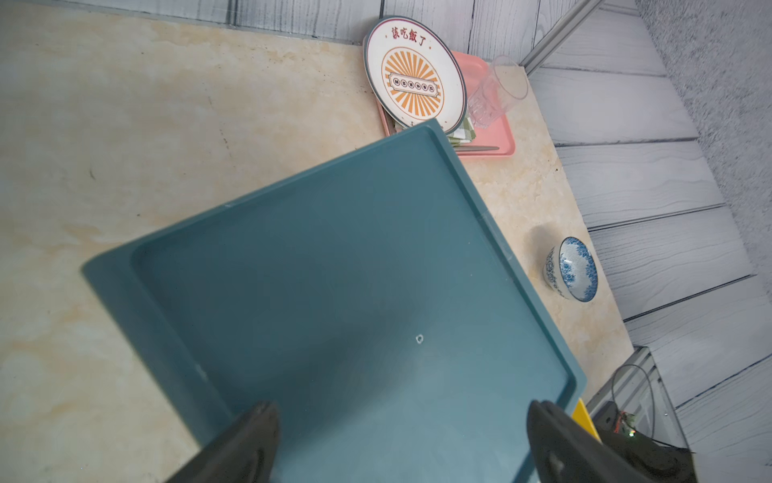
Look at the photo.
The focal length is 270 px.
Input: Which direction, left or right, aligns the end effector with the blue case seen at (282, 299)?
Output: left
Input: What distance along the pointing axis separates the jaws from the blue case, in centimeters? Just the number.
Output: 3.3
